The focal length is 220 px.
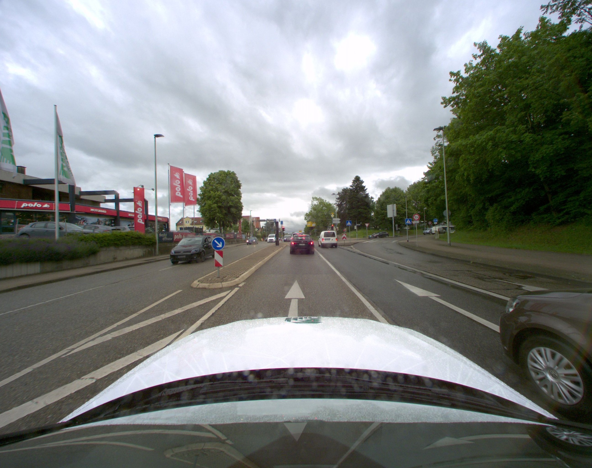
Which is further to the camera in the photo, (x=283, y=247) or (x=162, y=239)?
(x=283, y=247)

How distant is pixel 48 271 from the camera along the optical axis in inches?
421

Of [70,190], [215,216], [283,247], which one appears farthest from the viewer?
[215,216]

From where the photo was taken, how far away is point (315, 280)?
7236mm

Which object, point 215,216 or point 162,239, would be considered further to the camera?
point 215,216

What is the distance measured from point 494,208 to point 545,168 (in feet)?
23.1

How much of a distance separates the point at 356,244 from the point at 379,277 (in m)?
21.3

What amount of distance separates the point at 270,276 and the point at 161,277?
411cm

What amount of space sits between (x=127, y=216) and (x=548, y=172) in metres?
51.7

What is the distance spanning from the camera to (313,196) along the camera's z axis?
235 ft

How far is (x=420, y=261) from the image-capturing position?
38.3ft

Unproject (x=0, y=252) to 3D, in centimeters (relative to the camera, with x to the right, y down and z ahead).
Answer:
(-1197, 76, 885)

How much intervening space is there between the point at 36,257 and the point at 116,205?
103 ft

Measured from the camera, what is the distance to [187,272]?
9166 mm

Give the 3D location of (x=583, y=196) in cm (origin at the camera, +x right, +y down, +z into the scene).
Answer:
(1776, -222, 1387)

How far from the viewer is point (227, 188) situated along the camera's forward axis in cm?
5275

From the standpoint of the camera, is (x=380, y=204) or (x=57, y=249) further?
(x=380, y=204)

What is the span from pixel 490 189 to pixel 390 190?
5078 cm

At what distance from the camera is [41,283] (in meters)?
8.46

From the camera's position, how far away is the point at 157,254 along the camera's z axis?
18931 mm

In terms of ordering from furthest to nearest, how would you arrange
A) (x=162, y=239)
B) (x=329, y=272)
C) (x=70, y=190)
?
(x=70, y=190)
(x=162, y=239)
(x=329, y=272)

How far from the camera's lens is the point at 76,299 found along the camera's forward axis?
225 inches

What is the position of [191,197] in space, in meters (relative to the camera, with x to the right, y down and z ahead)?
(-12.92, -4.13, 26.37)
